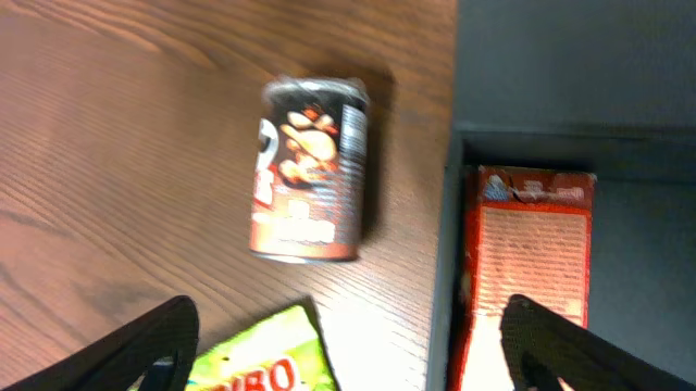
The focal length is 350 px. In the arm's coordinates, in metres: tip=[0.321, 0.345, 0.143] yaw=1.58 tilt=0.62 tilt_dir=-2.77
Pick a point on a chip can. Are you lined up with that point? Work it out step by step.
Chip can: pixel (312, 129)
Where the gripper would land, going straight down: (400, 278)
Error right in the image ≈ -0.039 m
Error up in the image ≈ 0.084 m
Image right, in the arm's axes = (cos(yaw), sin(yaw)) = (cos(1.58), sin(1.58)) = (-0.009, 1.000)
Image up, in the arm's axes = (-sin(yaw), cos(yaw)) = (-1.000, -0.009)
Move = error right · image right + error up · image up = -0.039 · (-0.009, 1.000) + 0.084 · (-1.000, -0.009) = (-0.084, -0.040) m
Goal = tip + move = (0.321, 0.345) + (-0.084, -0.040) = (0.237, 0.305) m
Length of the move = √((-0.084)² + (-0.040)²) = 0.093 m
Lined up (within 0.02 m)? 0.093 ≥ 0.02, so no
